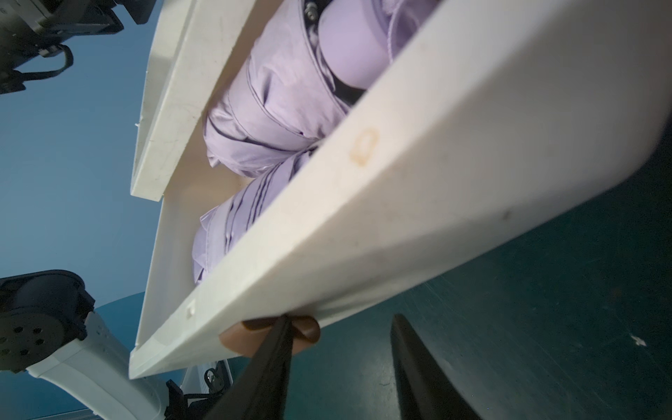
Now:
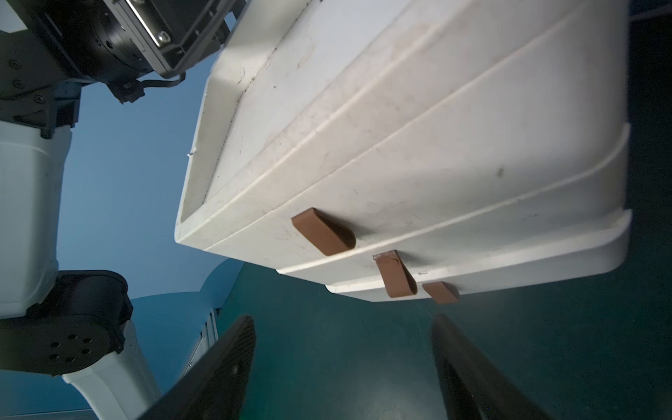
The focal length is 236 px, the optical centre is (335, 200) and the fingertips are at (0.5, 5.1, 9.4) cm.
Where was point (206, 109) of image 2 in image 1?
[149, 83]
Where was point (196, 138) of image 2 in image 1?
[142, 109]
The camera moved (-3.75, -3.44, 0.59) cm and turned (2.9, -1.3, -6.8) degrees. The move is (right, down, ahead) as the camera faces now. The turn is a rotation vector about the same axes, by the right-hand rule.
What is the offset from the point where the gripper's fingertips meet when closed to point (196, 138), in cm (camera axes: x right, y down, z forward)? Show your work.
Same point in image 1: (142, 109)
Lens distortion: small
Corrected for the turn = (142, 109) rotated by (-2.9, 1.3, 6.8) degrees = (165, 103)
Disparity in y = 103 - 138 = -35 px
Pixels from centre = 103 - 200 = -97 px
Depth = (focal length · move down - pixels from centre · move ahead) / disparity = (236 · (-3.44) - (-97) · 0.59) / (-35) = (-811.84 - (-57.23)) / (-35) = -754.61 / (-35) = 21.6 cm
Right of the camera ≈ -12.8 cm
Down from the camera ≈ -5.2 cm
Offset = (right, down, depth) - fingertips = (-12.8, -5.2, 21.6) - (0.5, 5.1, 9.4) = (-13.3, -10.3, 12.2) cm
Between the fingers? no
